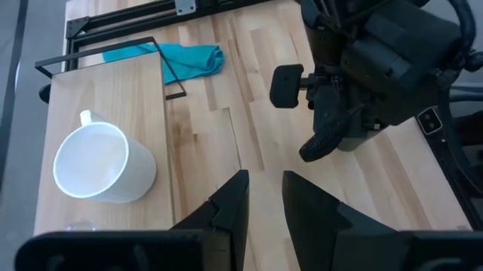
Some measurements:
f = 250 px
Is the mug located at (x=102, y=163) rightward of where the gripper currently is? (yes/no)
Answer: No.
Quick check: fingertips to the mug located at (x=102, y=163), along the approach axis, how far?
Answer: 0.182m.
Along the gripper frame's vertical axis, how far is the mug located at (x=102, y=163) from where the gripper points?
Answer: 0.081m down.
